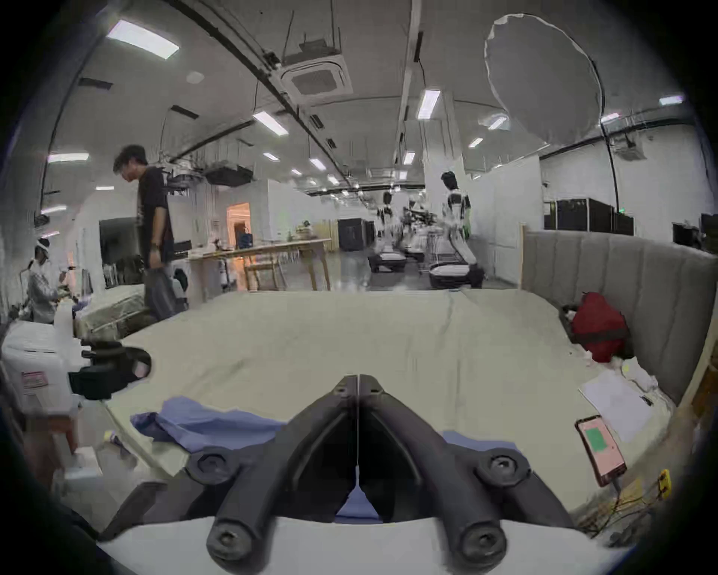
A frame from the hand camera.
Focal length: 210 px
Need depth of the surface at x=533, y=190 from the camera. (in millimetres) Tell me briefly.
From the viewpoint of this photo, the surface at x=533, y=190 is 1877 millimetres away.
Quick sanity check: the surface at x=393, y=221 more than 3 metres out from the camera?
yes
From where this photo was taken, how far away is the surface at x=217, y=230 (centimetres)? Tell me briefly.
In this image, the depth of the surface at x=217, y=230 is roughly 672.9 centimetres.
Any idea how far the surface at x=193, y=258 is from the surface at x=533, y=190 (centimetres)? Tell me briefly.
The distance of the surface at x=193, y=258 from the surface at x=533, y=190 is about 434.2 centimetres.
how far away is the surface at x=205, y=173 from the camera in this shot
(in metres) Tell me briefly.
Seen from the camera, the surface at x=205, y=173 lies at a depth of 4.983 metres.
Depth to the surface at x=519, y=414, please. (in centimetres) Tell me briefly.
The distance between the lens and the surface at x=519, y=414 is 28.2 centimetres.
